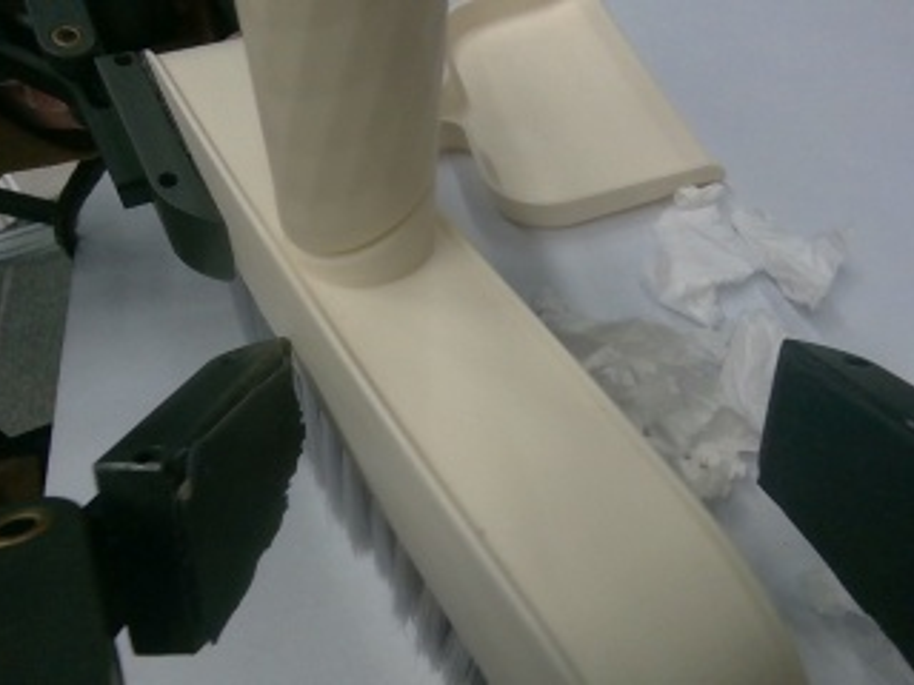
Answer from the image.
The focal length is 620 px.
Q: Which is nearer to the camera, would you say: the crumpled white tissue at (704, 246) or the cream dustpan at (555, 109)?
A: crumpled white tissue
